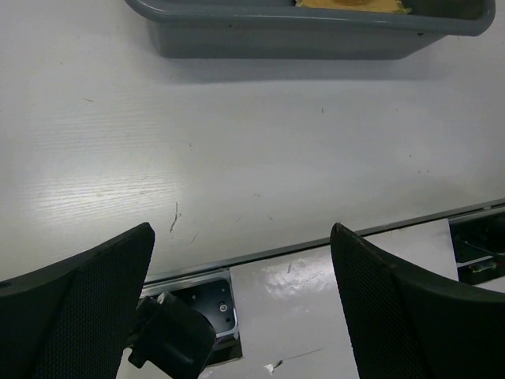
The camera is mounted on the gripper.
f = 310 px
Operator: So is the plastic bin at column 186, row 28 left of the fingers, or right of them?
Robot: left
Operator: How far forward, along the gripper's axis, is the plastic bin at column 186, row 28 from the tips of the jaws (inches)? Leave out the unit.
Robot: 11.0
